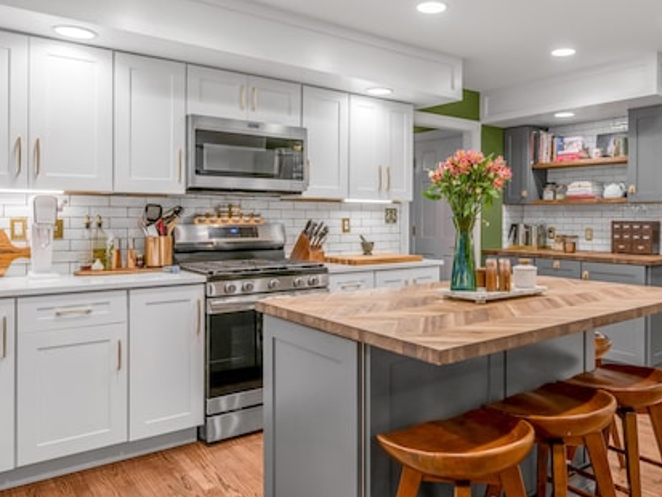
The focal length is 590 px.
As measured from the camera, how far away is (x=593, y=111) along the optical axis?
15.8 feet

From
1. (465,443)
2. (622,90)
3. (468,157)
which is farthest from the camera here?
(622,90)

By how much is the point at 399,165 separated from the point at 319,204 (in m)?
0.70

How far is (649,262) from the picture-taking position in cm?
433

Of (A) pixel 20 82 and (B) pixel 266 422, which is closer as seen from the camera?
(B) pixel 266 422

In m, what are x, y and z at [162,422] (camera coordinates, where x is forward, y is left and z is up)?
(3.27, 0.88, -0.91)

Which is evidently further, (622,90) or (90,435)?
(622,90)

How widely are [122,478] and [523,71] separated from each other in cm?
404

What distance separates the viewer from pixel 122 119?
3.40 meters

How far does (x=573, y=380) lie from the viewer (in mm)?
2211

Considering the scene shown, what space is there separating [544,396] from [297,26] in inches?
103

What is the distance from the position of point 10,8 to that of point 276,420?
7.15 ft

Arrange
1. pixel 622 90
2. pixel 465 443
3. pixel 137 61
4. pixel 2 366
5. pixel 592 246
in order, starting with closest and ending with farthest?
1. pixel 465 443
2. pixel 2 366
3. pixel 137 61
4. pixel 622 90
5. pixel 592 246

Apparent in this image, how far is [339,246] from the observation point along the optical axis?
4681mm

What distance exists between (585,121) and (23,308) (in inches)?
189

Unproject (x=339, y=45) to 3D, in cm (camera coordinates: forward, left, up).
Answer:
(376, -6, 131)

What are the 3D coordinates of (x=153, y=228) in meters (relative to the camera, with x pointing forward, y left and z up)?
(3.72, 1.07, 0.13)

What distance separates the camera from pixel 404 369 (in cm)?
187

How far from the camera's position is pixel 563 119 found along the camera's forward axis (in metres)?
5.22

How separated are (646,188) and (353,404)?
393cm

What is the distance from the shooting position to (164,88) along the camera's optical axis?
11.5ft

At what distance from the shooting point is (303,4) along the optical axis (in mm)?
3368

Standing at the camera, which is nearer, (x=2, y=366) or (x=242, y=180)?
(x=2, y=366)
